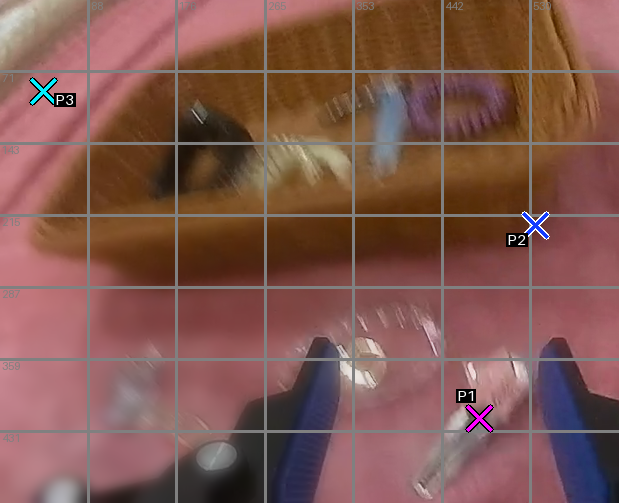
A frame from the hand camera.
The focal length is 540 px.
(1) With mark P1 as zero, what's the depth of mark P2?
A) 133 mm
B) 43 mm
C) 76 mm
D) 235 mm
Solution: B
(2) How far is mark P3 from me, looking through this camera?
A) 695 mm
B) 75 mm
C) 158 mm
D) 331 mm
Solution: A
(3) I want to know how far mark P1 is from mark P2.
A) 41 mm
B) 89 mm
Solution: B
